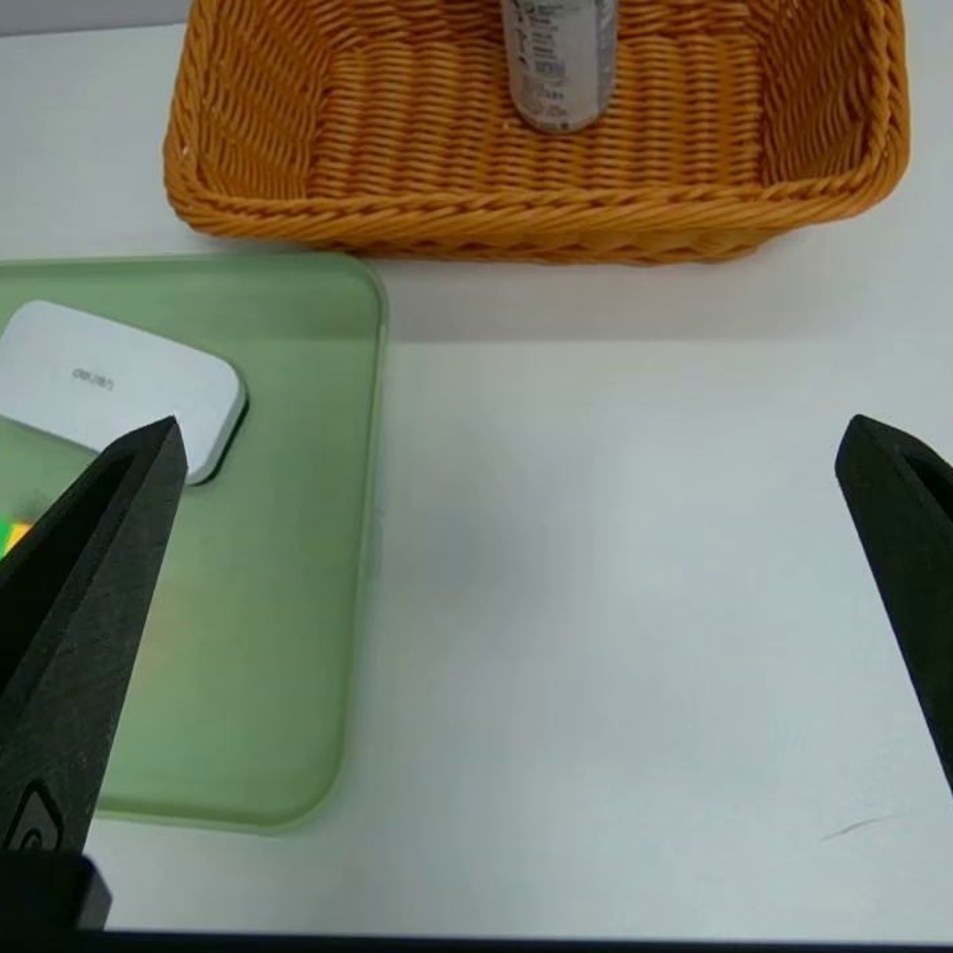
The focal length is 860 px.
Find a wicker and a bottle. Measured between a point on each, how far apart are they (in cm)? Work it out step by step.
Wicker: pixel (354, 143), depth ≈ 44.5 cm
Bottle: pixel (548, 61), depth ≈ 37.5 cm
Gap in the image plane ≈ 9.2 cm
Depth gap = 44.5 - 37.5 = 7.0 cm
Straight-line distance = √(gap in the image plane² + depth gap²) = √(9.2² + 7.0²) = 11.6 cm
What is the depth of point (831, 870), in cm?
32.1
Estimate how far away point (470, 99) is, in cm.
44.5
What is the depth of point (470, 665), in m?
0.37
